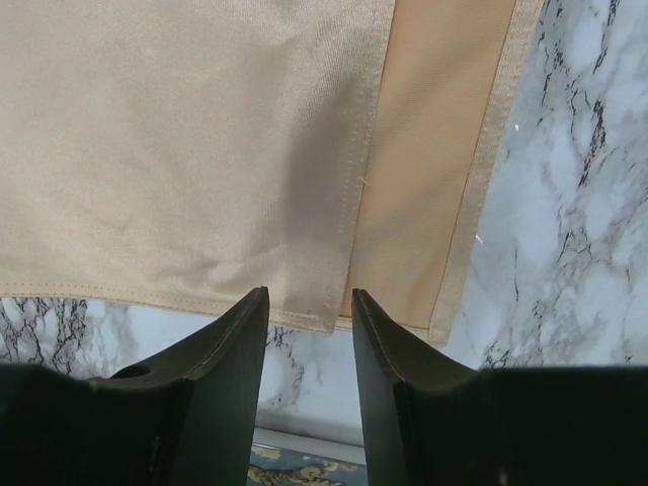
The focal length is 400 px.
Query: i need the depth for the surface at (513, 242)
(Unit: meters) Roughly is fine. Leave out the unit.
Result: 0.16
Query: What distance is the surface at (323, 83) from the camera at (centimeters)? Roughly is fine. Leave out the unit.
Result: 14
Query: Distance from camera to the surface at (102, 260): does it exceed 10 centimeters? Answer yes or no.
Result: yes
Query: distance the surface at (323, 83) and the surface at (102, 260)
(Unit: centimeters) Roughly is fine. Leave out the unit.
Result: 14
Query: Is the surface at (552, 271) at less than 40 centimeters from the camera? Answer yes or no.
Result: yes
